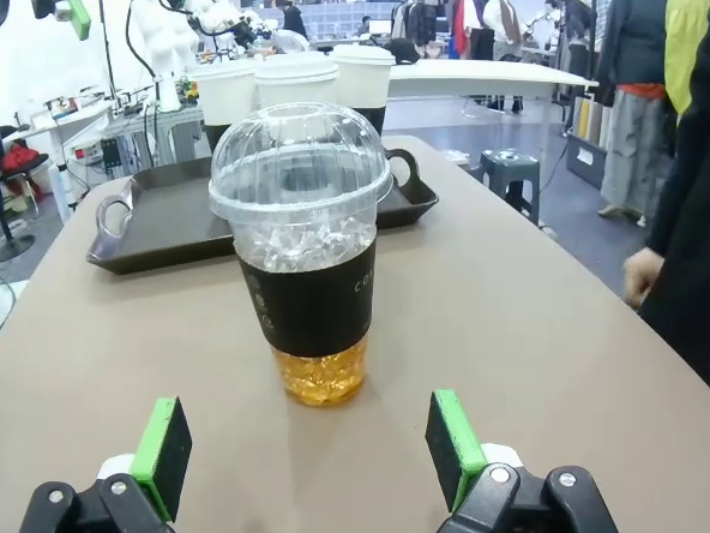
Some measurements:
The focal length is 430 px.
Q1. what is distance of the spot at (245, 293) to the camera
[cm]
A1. 37.9 centimeters

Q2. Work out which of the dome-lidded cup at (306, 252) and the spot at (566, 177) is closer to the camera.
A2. The dome-lidded cup at (306, 252)

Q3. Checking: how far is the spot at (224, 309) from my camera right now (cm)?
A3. 36.1 centimeters

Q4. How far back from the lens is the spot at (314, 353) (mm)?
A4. 233 millimeters

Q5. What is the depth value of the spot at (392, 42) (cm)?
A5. 182.0 centimeters

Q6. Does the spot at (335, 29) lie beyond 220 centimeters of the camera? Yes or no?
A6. Yes

